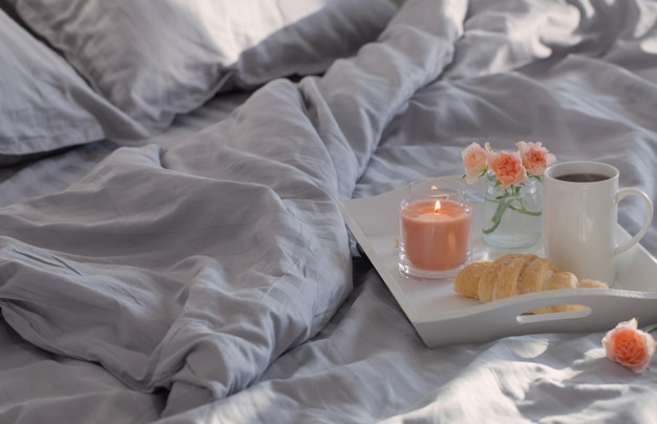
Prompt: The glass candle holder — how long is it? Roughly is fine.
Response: 0.1 meters

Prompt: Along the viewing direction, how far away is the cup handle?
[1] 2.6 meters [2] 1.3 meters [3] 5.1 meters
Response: [2] 1.3 meters

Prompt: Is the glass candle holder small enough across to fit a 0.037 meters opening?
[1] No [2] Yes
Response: [1] No

